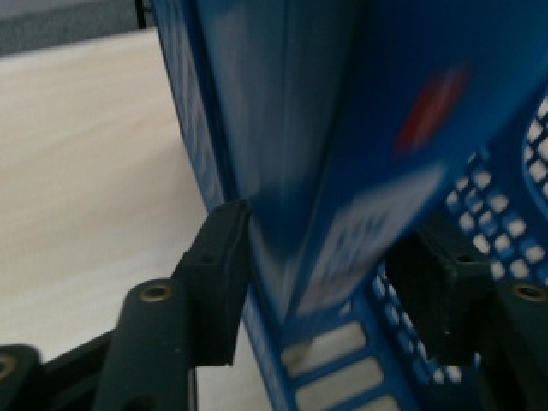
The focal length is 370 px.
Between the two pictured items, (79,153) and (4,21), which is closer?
(79,153)

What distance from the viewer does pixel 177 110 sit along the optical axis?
0.27m

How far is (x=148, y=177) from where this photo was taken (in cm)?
28.5

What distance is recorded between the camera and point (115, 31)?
4.245 ft

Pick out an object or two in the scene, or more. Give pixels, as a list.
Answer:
- book (322, 136)

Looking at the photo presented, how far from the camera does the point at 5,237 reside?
0.26 meters

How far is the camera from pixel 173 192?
281 mm

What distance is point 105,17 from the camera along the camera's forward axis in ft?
4.34

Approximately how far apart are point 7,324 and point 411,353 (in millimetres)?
249

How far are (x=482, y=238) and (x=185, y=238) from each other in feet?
0.68

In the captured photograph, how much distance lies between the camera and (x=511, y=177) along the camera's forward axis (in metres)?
0.22

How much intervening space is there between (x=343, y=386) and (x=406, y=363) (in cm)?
4.2

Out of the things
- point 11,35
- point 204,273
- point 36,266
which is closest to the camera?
point 204,273

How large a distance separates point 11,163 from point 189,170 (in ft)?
0.43

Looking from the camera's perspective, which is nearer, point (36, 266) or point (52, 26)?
point (36, 266)

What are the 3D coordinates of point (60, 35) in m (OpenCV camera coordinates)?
(-0.722, -0.578, 1.268)

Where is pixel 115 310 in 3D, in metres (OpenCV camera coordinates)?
(-0.102, 0.068, 0.240)

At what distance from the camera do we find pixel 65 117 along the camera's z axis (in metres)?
0.30
